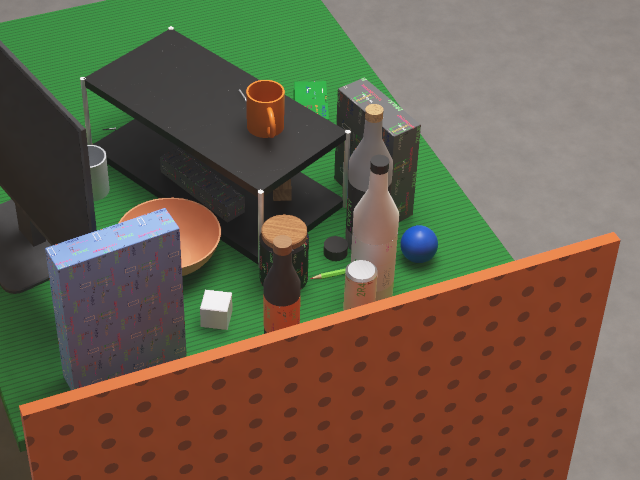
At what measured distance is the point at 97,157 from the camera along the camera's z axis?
2.73m

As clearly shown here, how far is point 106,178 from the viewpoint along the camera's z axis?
271.5 cm

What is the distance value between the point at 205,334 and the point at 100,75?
0.56 meters

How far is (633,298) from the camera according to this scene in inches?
138.53

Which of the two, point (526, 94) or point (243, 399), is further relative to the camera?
point (526, 94)

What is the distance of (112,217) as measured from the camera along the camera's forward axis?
2.69 m

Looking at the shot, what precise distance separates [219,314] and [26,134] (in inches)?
17.12

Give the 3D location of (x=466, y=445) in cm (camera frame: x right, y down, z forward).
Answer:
(24.7, 34.7, 248.8)

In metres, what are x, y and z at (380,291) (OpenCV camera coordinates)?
(0.103, 0.088, 2.516)

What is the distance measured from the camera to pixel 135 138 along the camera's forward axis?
283.2 cm

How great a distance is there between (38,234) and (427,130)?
1.59m

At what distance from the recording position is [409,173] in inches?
103.66

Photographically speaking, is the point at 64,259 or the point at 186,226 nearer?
the point at 64,259

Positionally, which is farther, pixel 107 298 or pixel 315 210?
pixel 315 210

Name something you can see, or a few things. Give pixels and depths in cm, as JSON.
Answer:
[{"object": "box", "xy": [118, 299], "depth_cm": 228.3}, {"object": "ball", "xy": [419, 244], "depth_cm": 257.9}]

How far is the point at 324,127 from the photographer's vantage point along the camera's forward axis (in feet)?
8.59

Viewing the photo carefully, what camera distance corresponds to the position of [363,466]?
2405mm

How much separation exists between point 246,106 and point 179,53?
20.5 centimetres
